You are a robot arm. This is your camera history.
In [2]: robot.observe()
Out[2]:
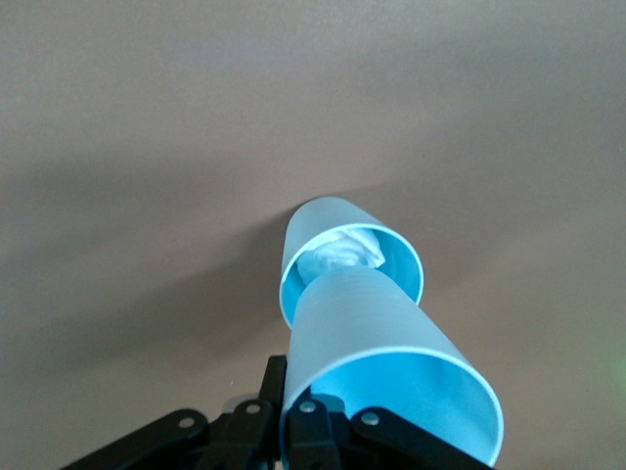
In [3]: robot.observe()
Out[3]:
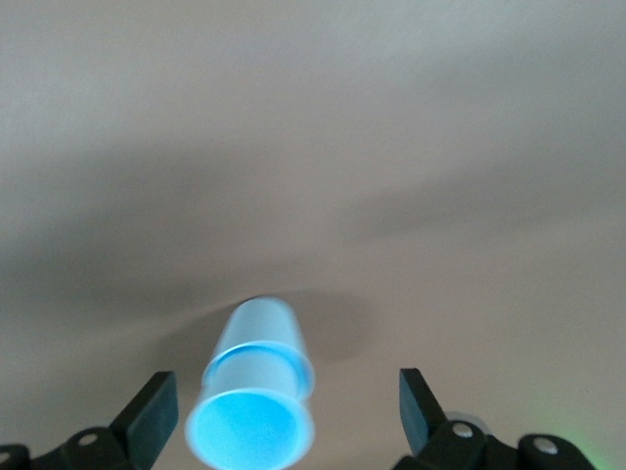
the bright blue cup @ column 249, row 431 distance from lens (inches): 9.5
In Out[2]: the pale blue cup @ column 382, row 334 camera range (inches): 4.8
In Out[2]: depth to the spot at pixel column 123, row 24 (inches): 8.1
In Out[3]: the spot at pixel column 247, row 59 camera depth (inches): 11.0
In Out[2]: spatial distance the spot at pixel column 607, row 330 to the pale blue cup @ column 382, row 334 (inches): 13.6
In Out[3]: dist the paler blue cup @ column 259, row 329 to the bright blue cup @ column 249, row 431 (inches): 2.7
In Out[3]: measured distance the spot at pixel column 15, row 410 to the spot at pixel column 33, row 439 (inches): 1.5
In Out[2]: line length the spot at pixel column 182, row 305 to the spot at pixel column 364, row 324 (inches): 7.3
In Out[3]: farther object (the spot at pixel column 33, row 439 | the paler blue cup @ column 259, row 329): spot at pixel column 33, row 439
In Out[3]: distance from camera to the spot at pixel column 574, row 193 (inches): 13.3
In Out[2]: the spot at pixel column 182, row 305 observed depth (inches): 10.8
